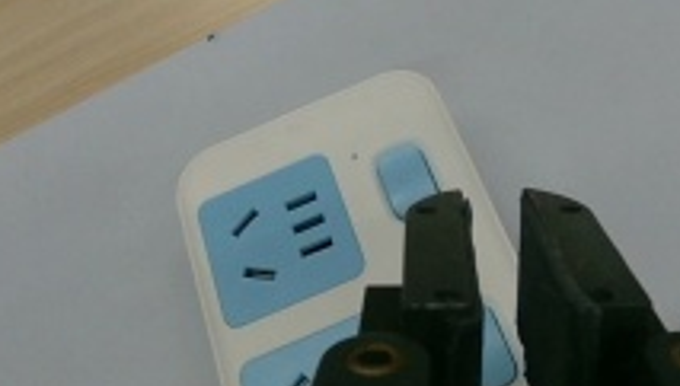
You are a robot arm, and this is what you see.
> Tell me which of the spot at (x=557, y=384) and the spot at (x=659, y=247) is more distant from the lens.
the spot at (x=659, y=247)
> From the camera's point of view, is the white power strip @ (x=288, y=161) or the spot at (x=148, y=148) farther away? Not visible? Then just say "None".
the spot at (x=148, y=148)
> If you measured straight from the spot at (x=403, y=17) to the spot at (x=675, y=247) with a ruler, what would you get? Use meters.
0.108 m
